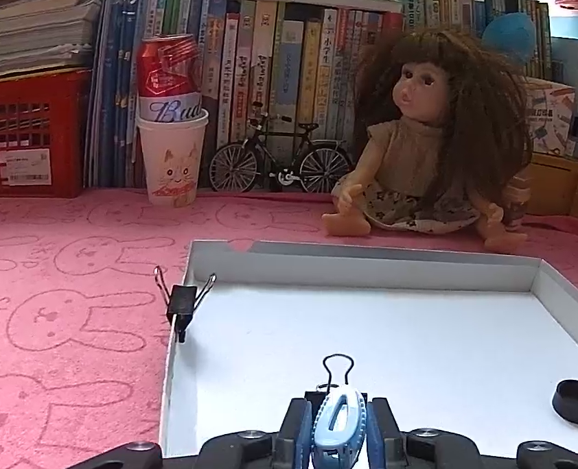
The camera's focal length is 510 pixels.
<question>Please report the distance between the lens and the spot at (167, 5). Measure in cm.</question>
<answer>54.1</answer>
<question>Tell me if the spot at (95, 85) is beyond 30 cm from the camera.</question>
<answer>yes</answer>
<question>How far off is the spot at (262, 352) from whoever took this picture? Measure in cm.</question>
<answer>30.8</answer>
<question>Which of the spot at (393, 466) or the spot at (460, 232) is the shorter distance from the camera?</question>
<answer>spot at (393, 466)</answer>
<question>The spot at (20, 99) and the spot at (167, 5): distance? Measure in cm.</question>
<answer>19.8</answer>
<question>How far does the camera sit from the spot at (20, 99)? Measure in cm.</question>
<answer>52.0</answer>
